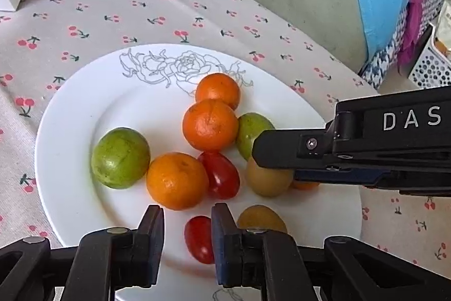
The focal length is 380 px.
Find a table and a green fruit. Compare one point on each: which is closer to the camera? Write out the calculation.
Table: pixel (98, 8), depth: about 32.3 cm
Green fruit: pixel (120, 157), depth: about 18.7 cm
Compare the depths: 18.7 < 32.3
Answer: green fruit
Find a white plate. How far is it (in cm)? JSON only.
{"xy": [67, 147], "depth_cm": 20.2}
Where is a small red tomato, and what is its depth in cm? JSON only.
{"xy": [199, 240], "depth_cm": 18.1}
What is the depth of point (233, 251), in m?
0.100
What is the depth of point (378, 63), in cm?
46.3
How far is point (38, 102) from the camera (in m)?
0.232
